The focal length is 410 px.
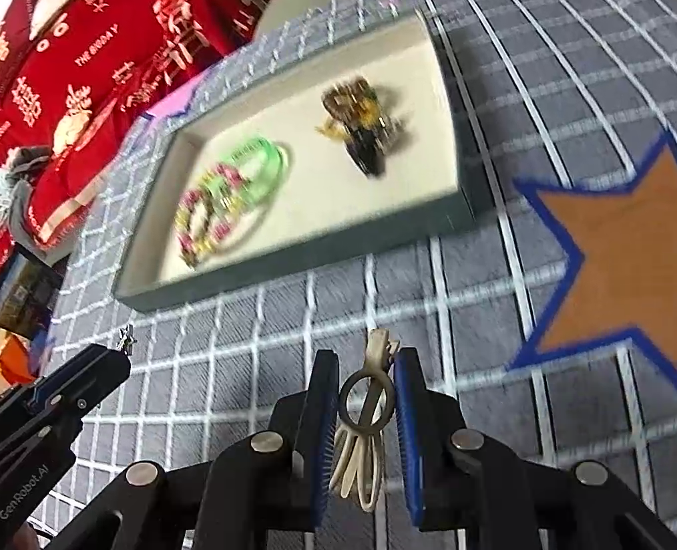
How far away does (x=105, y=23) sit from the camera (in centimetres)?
131.1

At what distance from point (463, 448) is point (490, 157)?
19.6 cm

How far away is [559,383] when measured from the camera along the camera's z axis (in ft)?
0.501

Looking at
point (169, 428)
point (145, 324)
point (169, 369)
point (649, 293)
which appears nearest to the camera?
point (649, 293)

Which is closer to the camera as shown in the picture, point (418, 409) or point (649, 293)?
point (418, 409)

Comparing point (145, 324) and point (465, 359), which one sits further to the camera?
point (145, 324)

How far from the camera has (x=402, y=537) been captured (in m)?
0.156

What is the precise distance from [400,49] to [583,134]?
0.191 metres

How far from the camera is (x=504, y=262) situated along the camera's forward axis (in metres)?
0.192

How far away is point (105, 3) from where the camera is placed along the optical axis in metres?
1.249

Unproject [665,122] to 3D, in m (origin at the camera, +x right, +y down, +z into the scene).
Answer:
(0.191, -0.088, 0.171)

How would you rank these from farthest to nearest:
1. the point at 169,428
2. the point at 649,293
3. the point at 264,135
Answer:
the point at 264,135
the point at 169,428
the point at 649,293

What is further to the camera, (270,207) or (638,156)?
(270,207)

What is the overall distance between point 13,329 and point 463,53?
90.8cm

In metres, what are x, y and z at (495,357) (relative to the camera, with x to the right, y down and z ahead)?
(0.070, 0.038, 0.174)

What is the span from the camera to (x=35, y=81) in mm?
1506

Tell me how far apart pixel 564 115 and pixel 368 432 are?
0.214 metres

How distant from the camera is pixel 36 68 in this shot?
1.449 m

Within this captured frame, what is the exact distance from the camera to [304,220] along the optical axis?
0.277 metres

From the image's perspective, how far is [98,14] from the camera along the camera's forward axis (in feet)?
4.202

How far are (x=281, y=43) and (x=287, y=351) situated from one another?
0.424m

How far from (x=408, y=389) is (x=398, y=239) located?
0.442 ft

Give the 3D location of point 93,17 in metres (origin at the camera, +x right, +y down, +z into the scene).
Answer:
(-1.092, -1.098, 1.289)
